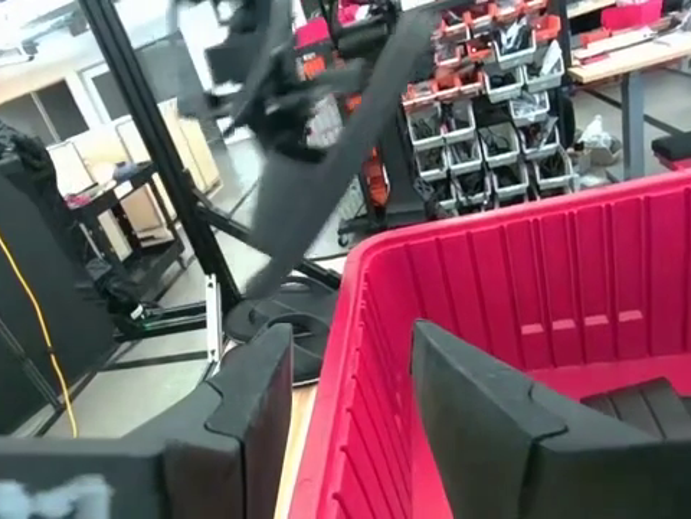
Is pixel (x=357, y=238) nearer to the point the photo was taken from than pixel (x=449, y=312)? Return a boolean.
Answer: false
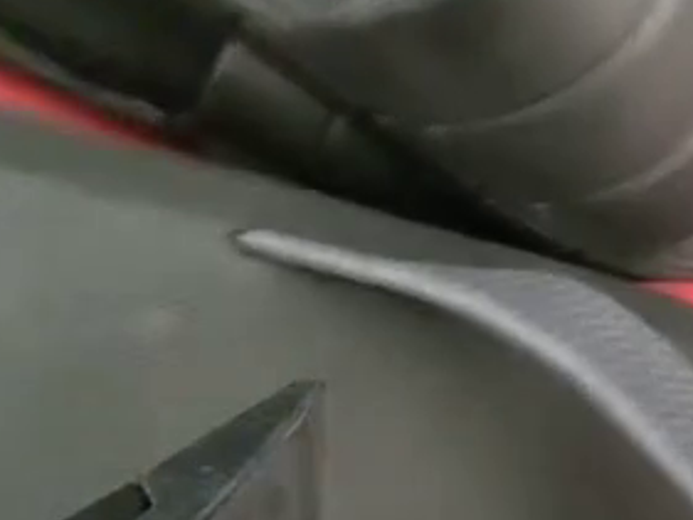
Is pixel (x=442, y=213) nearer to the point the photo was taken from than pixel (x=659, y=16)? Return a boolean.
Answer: false
